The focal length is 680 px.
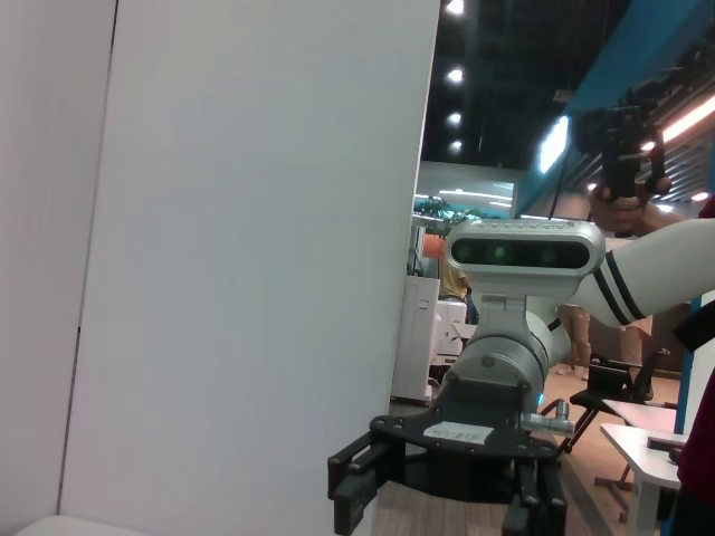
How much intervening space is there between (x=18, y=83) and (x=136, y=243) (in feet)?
0.708

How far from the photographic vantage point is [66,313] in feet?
2.727

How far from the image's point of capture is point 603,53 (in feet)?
12.670

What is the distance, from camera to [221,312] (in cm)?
81.1

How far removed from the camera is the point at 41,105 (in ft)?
2.514

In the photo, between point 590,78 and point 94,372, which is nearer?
point 94,372

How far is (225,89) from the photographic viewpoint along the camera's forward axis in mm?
796

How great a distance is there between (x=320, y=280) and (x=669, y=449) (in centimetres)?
141.5

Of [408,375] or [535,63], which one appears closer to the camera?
[408,375]

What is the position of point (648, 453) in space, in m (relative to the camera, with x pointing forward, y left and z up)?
(1.770, -0.768, -0.472)

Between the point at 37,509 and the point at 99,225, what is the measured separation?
0.355 meters

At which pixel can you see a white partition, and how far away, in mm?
[247,257], 800 mm

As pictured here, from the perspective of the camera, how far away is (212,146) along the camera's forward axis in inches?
31.59

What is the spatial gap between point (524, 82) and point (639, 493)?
3617mm

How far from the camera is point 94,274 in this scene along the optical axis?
2.772 ft

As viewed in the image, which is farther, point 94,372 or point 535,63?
point 535,63

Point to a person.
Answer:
[628, 216]

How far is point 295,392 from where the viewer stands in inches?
31.34

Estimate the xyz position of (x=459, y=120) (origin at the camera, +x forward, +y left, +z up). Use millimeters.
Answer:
(5177, -832, 1147)
